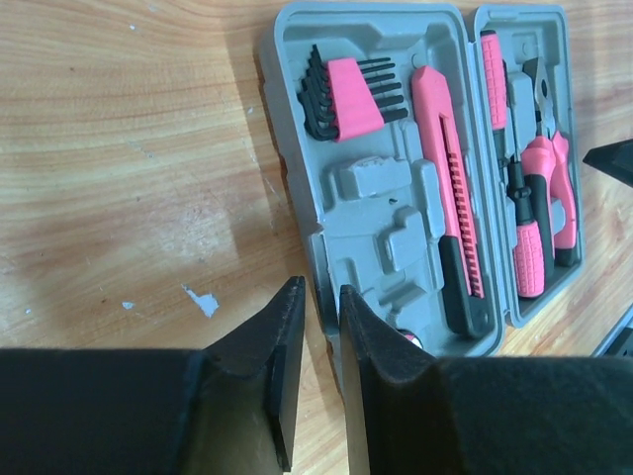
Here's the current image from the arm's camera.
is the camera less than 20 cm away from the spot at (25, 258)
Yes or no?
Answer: yes
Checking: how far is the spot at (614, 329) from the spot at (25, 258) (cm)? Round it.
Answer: 56 cm
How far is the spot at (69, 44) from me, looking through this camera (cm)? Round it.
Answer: 12 cm
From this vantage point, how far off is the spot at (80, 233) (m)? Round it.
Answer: 0.13 m
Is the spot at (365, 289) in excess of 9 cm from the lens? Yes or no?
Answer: yes
